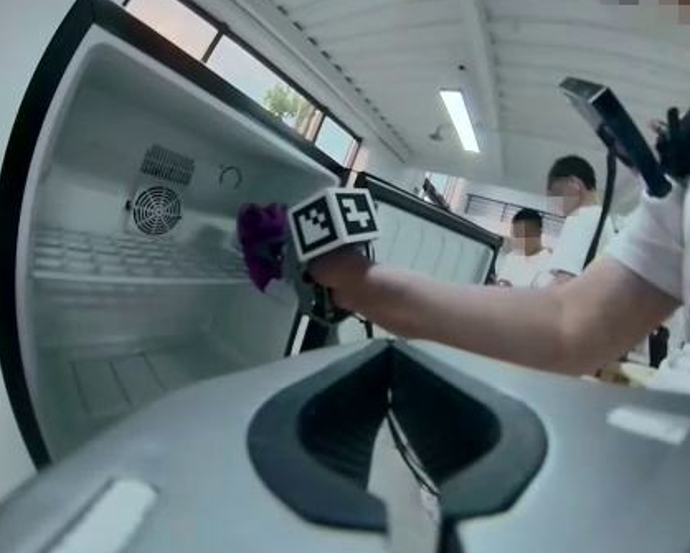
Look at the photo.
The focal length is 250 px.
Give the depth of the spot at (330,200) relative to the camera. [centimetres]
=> 25.5 centimetres
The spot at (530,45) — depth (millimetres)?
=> 922 millimetres
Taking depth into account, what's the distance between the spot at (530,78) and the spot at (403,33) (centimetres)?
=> 110.1 centimetres
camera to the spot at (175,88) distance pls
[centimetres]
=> 14.4 centimetres
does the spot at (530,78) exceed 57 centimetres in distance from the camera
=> Yes
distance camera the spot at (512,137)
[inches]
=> 83.8 inches
